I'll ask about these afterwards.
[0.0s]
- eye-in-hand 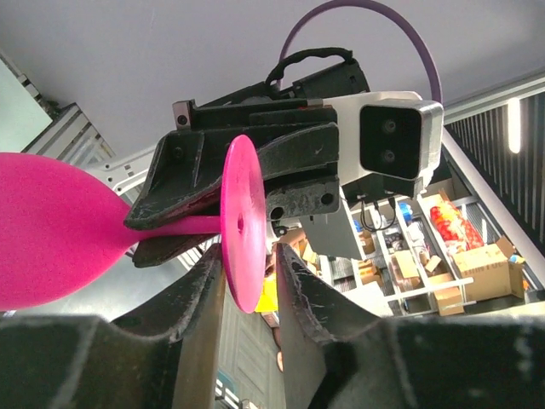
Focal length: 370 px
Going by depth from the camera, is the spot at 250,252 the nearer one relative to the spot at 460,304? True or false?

true

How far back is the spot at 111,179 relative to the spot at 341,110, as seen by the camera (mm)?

259 mm

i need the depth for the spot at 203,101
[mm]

716 mm

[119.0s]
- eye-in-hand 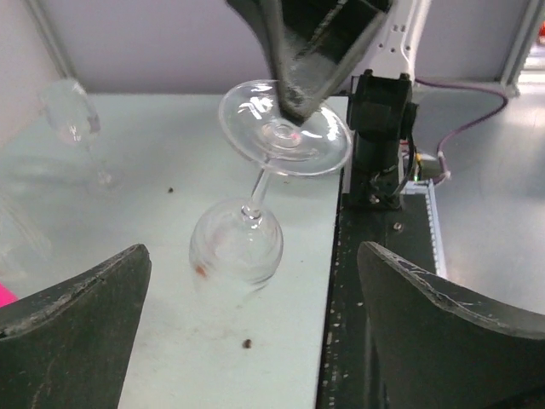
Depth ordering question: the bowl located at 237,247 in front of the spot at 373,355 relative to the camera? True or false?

true

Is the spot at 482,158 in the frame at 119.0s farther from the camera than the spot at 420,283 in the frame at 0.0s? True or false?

false

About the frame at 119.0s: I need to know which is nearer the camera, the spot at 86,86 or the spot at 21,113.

the spot at 21,113

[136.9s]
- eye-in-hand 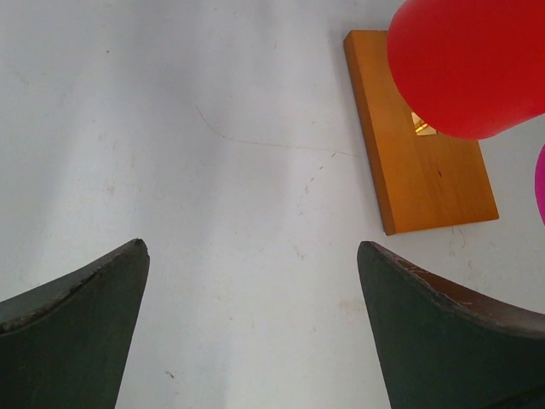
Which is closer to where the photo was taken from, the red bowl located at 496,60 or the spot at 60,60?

the red bowl located at 496,60

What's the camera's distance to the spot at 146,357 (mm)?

278 mm

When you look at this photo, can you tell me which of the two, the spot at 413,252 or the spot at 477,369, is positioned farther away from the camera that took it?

the spot at 413,252

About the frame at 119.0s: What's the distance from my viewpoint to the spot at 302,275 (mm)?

459 mm

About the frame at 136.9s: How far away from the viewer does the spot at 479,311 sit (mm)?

79 mm

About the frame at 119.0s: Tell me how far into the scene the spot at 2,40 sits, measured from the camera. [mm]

758 mm

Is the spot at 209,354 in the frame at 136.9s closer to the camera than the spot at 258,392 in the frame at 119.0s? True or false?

true

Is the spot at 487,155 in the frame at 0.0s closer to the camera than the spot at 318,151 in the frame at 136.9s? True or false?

false

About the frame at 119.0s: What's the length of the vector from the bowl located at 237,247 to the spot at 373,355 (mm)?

228 mm

